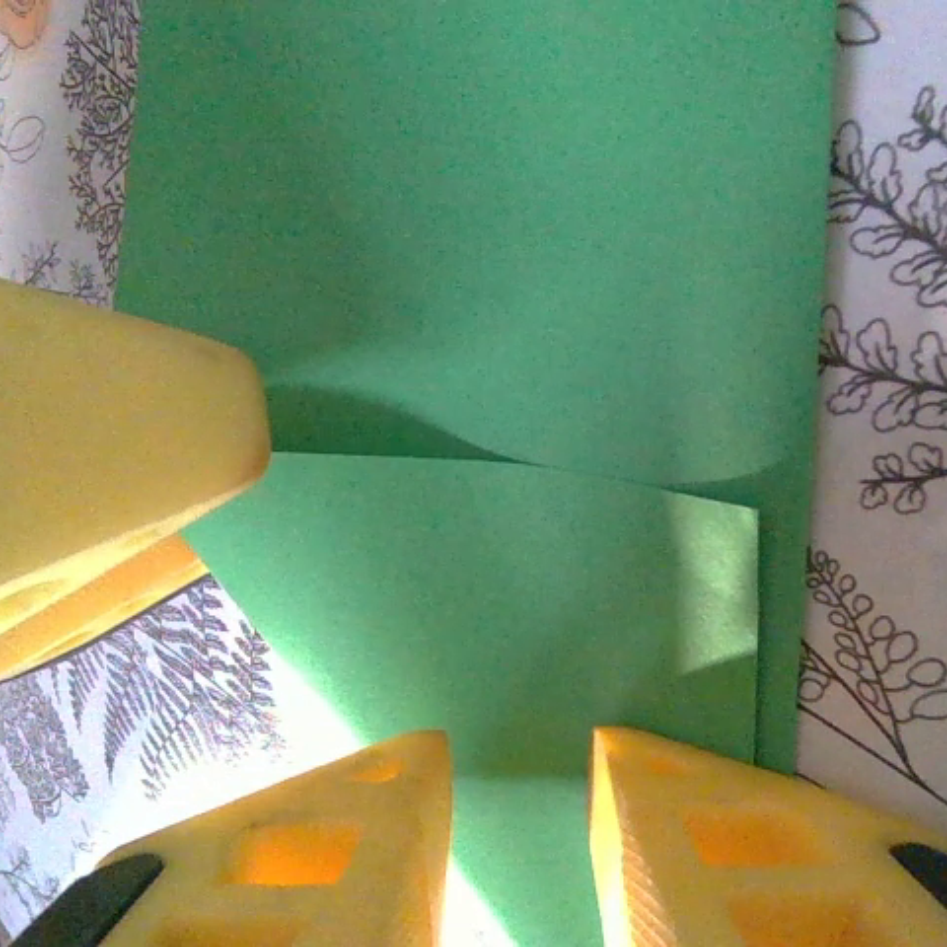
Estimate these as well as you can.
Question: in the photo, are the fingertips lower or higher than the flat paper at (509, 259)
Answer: lower

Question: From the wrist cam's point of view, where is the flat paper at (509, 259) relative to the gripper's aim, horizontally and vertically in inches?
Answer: 0.1in left, then 2.2in up

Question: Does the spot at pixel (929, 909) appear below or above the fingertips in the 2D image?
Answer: below

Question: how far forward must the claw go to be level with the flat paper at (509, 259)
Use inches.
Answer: about 0.7in

